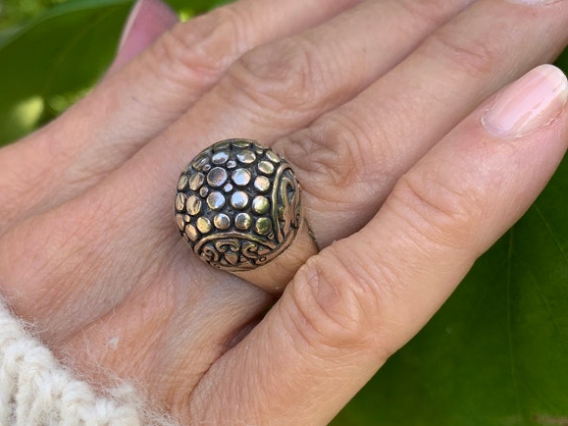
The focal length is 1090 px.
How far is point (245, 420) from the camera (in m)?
0.169
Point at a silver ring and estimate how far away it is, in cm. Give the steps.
Pixel: (239, 205)
Edge pixels: (208, 148), (283, 286)
Span in pixels = √((283 − 208)² + (286 − 148)²) = 157 px
True span ≈ 2.4 cm
Distance = focal length × true span ÷ span in pixels = 1090 × 2.4 ÷ 157 = 16.7 cm
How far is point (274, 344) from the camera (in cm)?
17.1
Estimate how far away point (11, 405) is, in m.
0.174
